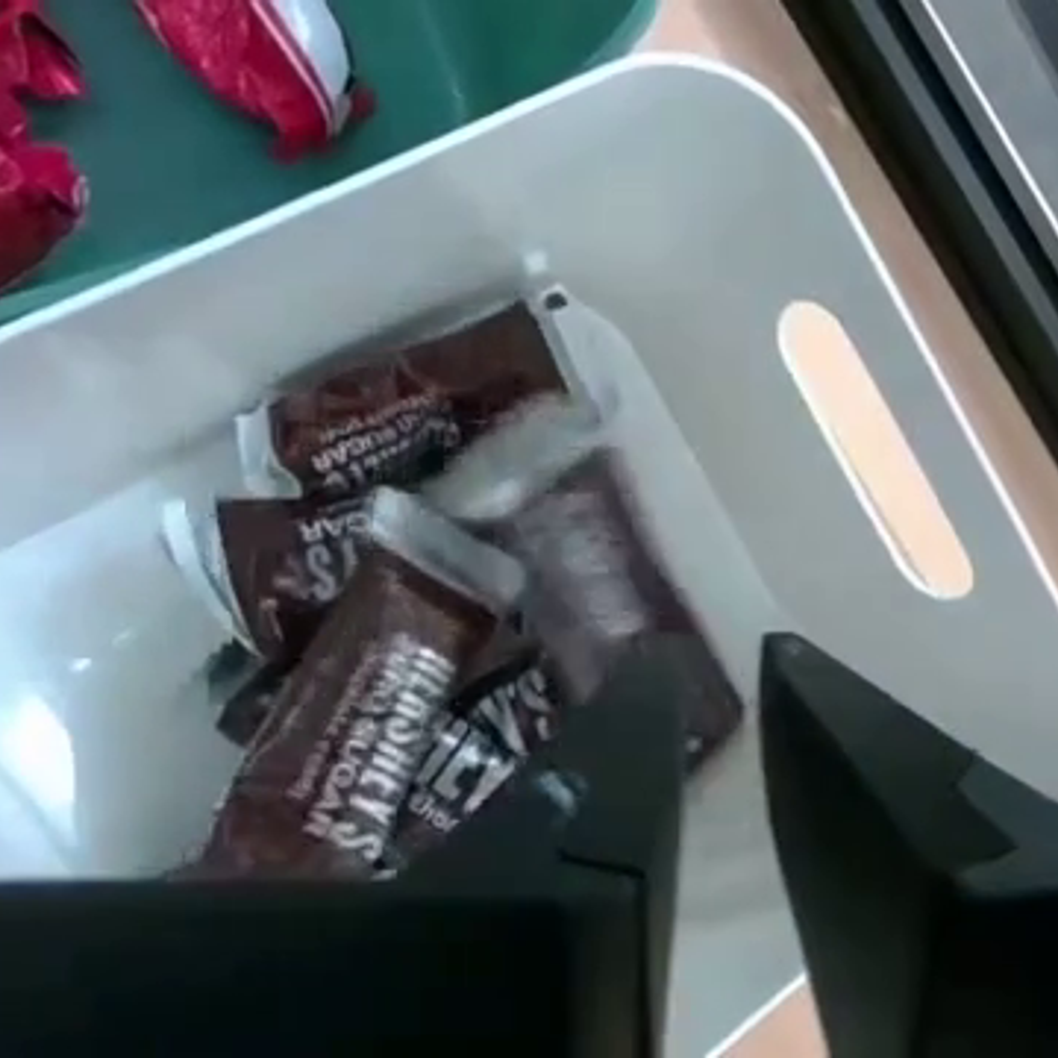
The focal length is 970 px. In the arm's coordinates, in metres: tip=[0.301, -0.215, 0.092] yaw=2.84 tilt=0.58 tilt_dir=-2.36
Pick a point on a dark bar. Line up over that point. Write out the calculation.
Dark bar: pixel (595, 559)
Where the gripper would land: (566, 677)
Offset right in the image ≈ 0.003 m
Offset up in the image ≈ 0.024 m
Image right, in the arm's axes = (cos(yaw), sin(yaw)) = (cos(2.84), sin(2.84)) = (-0.955, 0.297)
Image up, in the arm's axes = (-sin(yaw), cos(yaw)) = (-0.297, -0.955)
Move = offset right * image right + offset up * image up = 0.003 * (-0.955, 0.297) + 0.024 * (-0.297, -0.955) = (-0.010, -0.022) m
New position = tip + move = (0.301, -0.215) + (-0.010, -0.022) = (0.291, -0.237) m
Distance to move = sqrt((-0.010)^2 + (-0.022)^2) = 0.024 m
Lined up already (within 0.02 m)? 0.024 >= 0.02, so no
